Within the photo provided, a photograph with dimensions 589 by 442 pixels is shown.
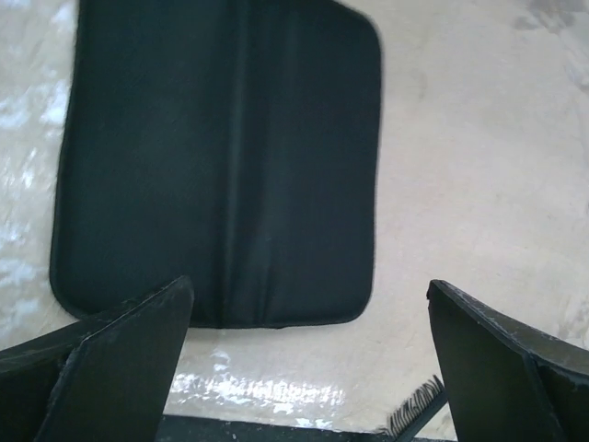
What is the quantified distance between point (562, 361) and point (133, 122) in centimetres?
21.9

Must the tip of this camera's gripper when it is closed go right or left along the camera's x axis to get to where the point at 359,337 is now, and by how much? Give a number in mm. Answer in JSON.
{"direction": "right", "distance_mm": 42}

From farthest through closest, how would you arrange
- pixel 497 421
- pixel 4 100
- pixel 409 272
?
pixel 409 272 → pixel 4 100 → pixel 497 421

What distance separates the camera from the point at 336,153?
0.264 metres

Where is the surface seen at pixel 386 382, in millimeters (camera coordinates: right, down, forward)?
(68, 119, 286)

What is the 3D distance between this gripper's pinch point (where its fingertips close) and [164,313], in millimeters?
51

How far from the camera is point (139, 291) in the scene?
0.715 ft

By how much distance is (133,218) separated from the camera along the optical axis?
0.711 feet

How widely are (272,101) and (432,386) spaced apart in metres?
0.243

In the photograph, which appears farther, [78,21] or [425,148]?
[425,148]

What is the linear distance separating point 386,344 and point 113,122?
9.02 inches

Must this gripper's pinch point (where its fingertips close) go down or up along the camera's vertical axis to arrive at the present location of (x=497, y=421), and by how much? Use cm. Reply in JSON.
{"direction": "down", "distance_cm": 2.0}

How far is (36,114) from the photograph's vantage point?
219 millimetres

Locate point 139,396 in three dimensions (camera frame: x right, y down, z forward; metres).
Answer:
(-0.042, 0.047, 0.110)

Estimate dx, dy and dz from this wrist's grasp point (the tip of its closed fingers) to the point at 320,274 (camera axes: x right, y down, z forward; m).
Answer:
(0.012, 0.009, 0.106)

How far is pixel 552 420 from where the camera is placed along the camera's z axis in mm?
63

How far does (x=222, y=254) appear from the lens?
230 mm

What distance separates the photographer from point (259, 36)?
24.9cm

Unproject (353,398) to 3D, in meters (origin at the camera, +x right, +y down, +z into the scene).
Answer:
(0.042, 0.126, 0.276)

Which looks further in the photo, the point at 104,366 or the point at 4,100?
the point at 4,100

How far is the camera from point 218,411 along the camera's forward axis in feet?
0.799

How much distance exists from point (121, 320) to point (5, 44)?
0.634 feet

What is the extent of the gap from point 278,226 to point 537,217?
26.4cm

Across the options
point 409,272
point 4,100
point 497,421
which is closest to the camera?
point 497,421

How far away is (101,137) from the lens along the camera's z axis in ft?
0.717

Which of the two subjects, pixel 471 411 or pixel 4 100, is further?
pixel 4 100

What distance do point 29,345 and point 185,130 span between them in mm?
158
